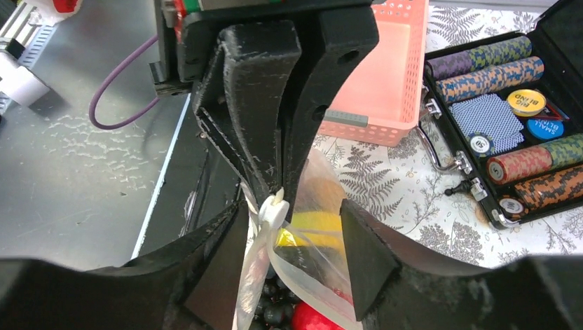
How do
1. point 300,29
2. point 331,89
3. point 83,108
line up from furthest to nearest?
point 83,108 > point 331,89 > point 300,29

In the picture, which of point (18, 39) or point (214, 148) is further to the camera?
point (18, 39)

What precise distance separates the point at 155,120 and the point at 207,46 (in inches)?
19.07

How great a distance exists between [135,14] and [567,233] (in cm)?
85.6

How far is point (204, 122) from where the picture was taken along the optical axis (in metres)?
0.17

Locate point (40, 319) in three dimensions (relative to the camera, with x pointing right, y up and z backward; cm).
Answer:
(-2.8, -1.7, -3.3)

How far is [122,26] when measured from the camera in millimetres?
632

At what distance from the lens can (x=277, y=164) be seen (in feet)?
0.46

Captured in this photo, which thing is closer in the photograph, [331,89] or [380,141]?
[331,89]

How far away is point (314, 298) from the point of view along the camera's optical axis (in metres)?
0.15

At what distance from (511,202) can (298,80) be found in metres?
0.43

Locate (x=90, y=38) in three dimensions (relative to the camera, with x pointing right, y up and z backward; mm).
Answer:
(-412, 261, -625)

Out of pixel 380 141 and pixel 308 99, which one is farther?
pixel 380 141

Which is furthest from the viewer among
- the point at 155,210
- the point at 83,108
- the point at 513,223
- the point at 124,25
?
the point at 124,25

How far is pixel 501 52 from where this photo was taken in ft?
1.58

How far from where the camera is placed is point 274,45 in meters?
0.09

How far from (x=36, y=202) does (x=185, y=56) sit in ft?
1.79

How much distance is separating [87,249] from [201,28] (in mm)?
484

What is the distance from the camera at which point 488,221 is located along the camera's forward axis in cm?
42.2

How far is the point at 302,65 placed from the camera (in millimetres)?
105

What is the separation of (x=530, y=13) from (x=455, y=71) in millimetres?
252

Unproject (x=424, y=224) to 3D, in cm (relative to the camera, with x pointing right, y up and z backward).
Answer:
(18.9, -8.5, -42.7)

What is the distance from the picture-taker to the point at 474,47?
0.50 metres
